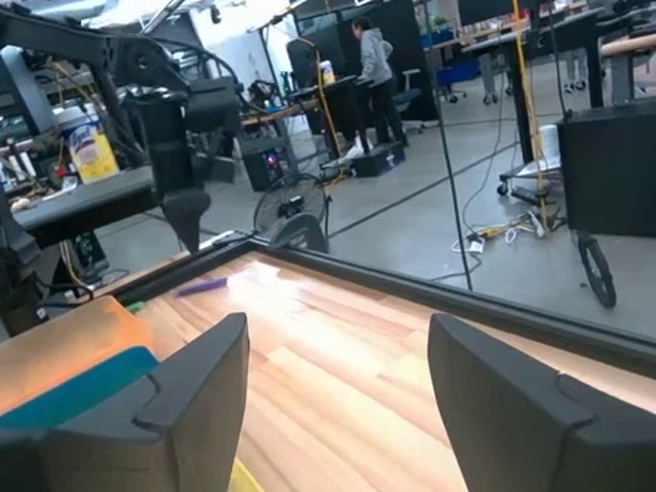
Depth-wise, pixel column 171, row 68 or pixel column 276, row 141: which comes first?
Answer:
pixel column 171, row 68
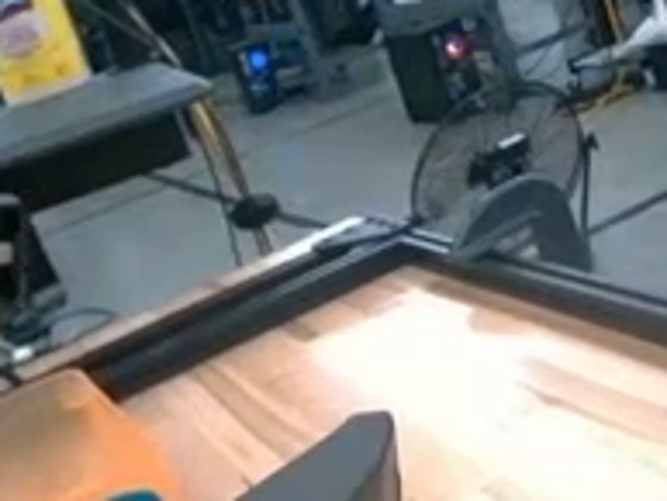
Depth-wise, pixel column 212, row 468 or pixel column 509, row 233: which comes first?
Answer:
pixel column 212, row 468
